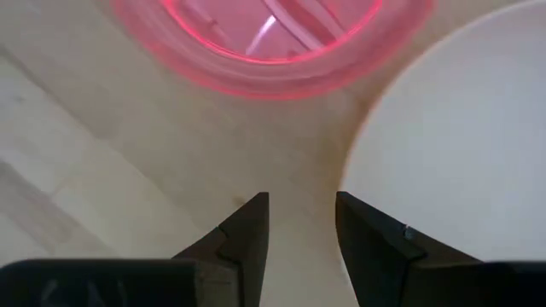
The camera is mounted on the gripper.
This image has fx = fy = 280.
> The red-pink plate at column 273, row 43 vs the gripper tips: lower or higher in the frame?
higher
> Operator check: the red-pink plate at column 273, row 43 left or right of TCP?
left
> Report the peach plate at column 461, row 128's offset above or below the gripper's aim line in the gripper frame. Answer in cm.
up by 2.1
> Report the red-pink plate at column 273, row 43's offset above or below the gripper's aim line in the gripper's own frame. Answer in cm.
up by 5.9
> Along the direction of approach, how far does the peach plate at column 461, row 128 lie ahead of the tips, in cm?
3.4
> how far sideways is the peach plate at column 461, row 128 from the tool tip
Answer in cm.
right by 8.1
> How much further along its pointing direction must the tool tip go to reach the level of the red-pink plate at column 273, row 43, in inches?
1.7
